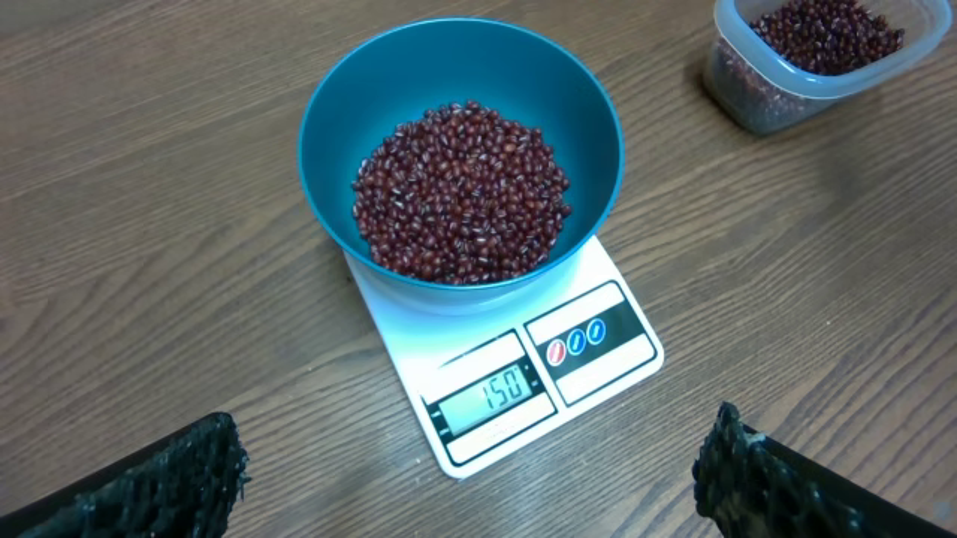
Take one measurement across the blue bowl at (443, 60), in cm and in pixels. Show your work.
Physical span ≈ 16.5 cm
Edge pixels: (356, 50), (564, 258)
Apparent span = √((564 - 356)² + (258 - 50)²) = 294 px
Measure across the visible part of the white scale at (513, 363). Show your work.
Physical span ≈ 15.1 cm
Edge pixels: (398, 371), (613, 263)
Apparent span = √((613 - 398)² + (371 - 263)²) = 241 px
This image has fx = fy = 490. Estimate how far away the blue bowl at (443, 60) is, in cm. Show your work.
Depth = focal length × physical span / apparent span = 490 × 16.5 / 294 = 27.5 cm
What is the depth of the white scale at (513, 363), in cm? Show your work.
Depth = focal length × physical span / apparent span = 490 × 15.1 / 241 = 30.7 cm
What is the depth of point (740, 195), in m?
0.365
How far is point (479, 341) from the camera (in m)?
0.293
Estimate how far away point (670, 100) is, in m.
0.397
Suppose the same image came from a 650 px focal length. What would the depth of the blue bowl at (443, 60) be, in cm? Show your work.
Depth = focal length × physical span / apparent span = 650 × 16.5 / 294 = 36.5 cm
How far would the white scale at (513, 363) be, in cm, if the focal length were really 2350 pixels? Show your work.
Depth = focal length × physical span / apparent span = 2350 × 15.1 / 241 = 147.2 cm
